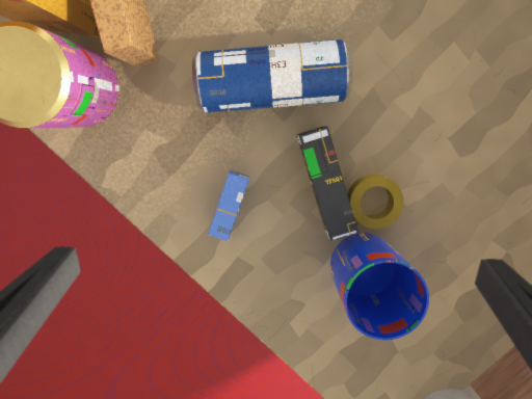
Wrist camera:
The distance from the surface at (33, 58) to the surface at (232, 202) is 19.6 cm.
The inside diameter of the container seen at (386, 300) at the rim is 6.4 cm.
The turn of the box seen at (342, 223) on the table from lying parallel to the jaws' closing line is 71°.
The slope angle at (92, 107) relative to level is 90°.
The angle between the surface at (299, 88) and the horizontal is 32°.
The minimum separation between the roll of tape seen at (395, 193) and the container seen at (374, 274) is 0.9 cm.
